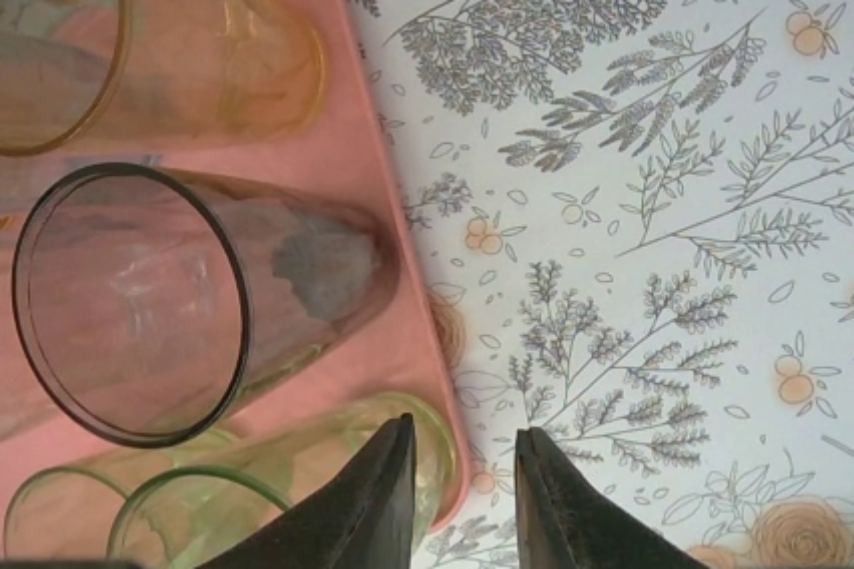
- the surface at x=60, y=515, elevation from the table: 3.6 inches
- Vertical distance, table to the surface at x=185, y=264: 4.4 inches
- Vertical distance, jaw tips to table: 7.5 inches
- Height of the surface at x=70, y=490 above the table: 3.7 inches
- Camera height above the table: 12.8 inches
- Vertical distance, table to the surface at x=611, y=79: 0.0 inches
